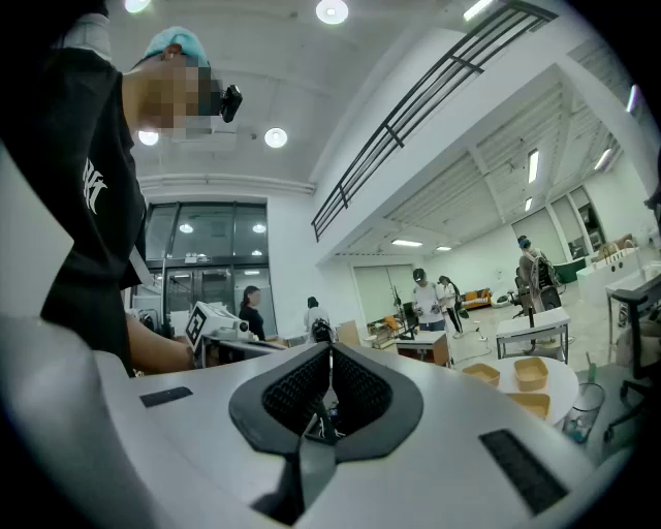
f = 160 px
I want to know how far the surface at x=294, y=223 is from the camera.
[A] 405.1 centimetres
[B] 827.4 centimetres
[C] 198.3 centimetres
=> [A] 405.1 centimetres
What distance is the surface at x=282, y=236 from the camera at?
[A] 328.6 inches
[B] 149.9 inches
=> [B] 149.9 inches
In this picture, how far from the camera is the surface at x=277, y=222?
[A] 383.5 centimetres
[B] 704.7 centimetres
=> [A] 383.5 centimetres
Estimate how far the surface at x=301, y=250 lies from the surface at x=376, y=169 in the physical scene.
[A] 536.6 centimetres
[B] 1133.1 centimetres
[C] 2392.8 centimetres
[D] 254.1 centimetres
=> [D] 254.1 centimetres
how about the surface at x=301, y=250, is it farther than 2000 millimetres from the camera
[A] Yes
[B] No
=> [A] Yes
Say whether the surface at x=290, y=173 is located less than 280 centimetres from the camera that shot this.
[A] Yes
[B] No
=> [B] No
